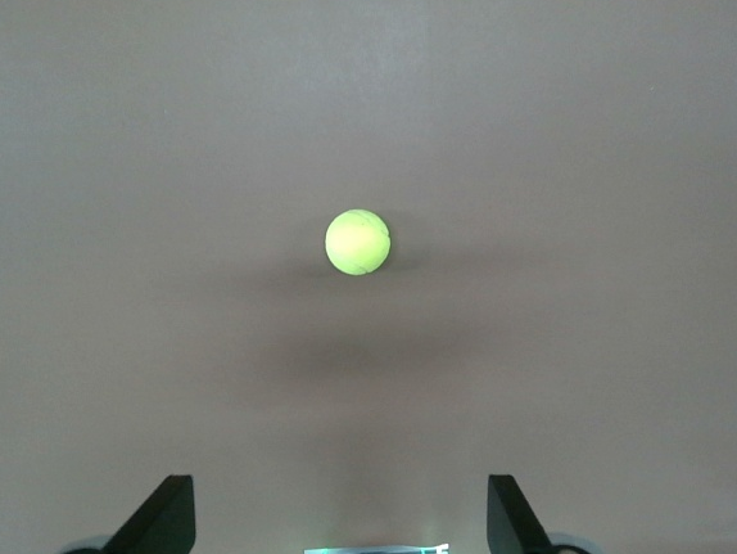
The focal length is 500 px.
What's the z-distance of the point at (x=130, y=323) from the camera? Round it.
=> 0.57 m
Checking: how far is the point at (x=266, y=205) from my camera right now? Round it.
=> 0.53 m
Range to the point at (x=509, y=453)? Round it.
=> 0.60 m
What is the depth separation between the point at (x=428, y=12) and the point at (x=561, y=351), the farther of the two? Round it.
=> 0.09 m
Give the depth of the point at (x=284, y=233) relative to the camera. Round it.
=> 0.54 m
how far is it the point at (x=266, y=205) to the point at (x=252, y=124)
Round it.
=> 0.08 m
